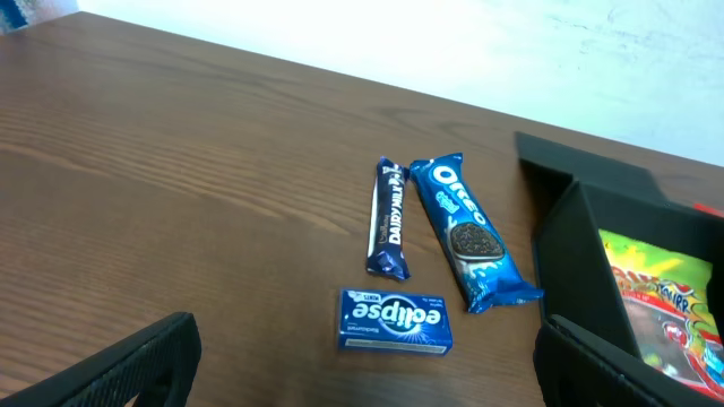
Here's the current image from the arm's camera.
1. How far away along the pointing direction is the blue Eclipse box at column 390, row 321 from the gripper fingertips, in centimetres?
roughly 11.5 centimetres
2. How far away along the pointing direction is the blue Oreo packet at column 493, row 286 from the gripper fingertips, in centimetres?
roughly 14.5 centimetres
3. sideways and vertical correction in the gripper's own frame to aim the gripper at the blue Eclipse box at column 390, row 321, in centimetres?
right 1.8 centimetres / down 10.7 centimetres
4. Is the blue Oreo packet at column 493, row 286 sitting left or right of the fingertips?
right
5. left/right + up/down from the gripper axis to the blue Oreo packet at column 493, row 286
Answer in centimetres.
right 9.6 centimetres / down 10.1 centimetres
